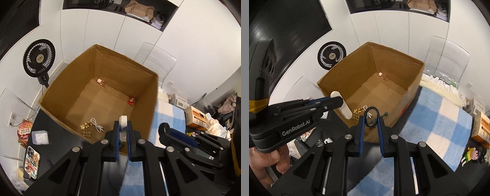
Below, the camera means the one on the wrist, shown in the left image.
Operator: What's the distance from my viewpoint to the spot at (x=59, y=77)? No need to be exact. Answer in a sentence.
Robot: From where the picture was taken, the spot at (x=59, y=77) is about 20 cm away.
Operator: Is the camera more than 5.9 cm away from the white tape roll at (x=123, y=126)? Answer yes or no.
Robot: Yes.
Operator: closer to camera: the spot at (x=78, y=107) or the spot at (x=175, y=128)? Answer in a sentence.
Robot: Depth-wise, of the spot at (x=78, y=107) and the spot at (x=175, y=128), the nearer is the spot at (x=78, y=107).
